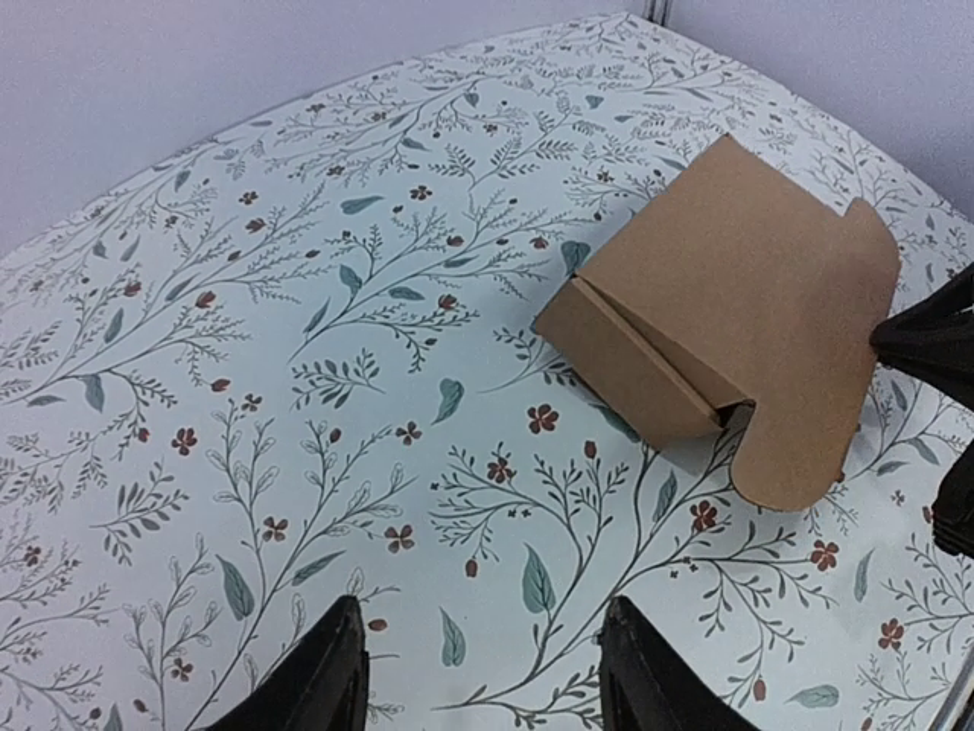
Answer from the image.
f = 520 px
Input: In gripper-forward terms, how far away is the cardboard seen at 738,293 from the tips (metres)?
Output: approximately 0.169 metres
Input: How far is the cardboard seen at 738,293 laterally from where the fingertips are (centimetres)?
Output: 12.8 centimetres right
